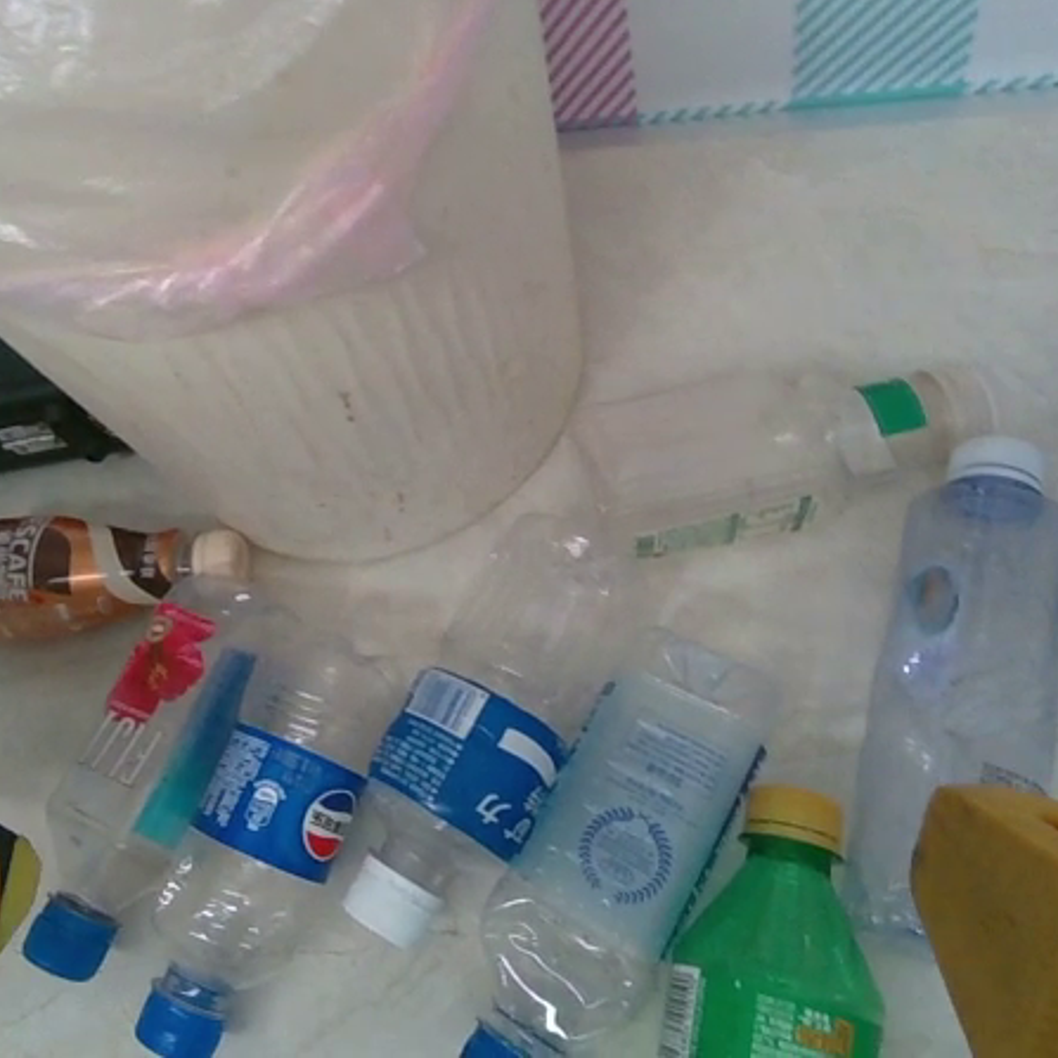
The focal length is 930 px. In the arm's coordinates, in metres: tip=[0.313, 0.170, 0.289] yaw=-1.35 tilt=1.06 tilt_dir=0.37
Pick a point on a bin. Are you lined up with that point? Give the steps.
Bin: at (377, 396)
Spot straight below the gripper: (644, 1018)
Gap right in the image ~ -0.063 m
Gap up in the image ~ 0.189 m
Image right, in the arm's axes = (cos(yaw), sin(yaw)) = (cos(-1.35), sin(-1.35)) = (0.219, -0.976)
Image up, in the arm's axes = (-sin(yaw), cos(yaw)) = (0.976, 0.219)
Move = gap right * image right + gap up * image up = -0.063 * (0.219, -0.976) + 0.189 * (0.976, 0.219) = (0.171, 0.103) m
New position = tip + move = (0.313, 0.170) + (0.171, 0.103) = (0.484, 0.273) m
Length of the move = sqrt(0.171**2 + 0.103**2) = 0.200 m
Lined up (within 0.02 m)? 0.200 >= 0.02, so no
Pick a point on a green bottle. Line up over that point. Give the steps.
Green bottle: at (768, 976)
Spot straight below the gripper: (644, 1018)
Gap right in the image ~ 0.037 m
Gap up in the image ~ 0.009 m
Image right, in the arm's axes = (cos(yaw), sin(yaw)) = (cos(-1.35), sin(-1.35)) = (0.219, -0.976)
Image up, in the arm's axes = (-sin(yaw), cos(yaw)) = (0.976, 0.219)
Move = gap right * image right + gap up * image up = 0.037 * (0.219, -0.976) + 0.009 * (0.976, 0.219) = (0.017, -0.034) m
New position = tip + move = (0.313, 0.170) + (0.017, -0.034) = (0.330, 0.136) m
Length of the move = sqrt(0.017**2 + (-0.034)**2) = 0.038 m
Lined up before moving (within 0.02 m)? 0.038 >= 0.02, so no
